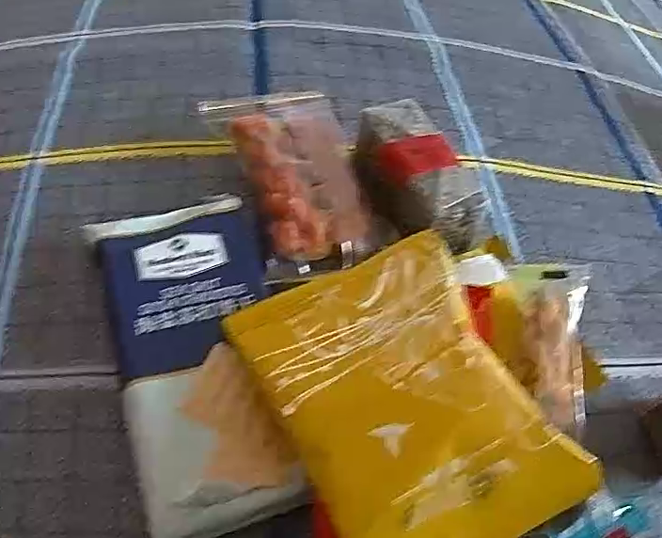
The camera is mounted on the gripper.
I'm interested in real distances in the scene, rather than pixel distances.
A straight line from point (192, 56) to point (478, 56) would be 16.9 centimetres long.
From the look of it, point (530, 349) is 17.4 centimetres from the camera.
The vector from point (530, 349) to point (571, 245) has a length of 10.1 centimetres.
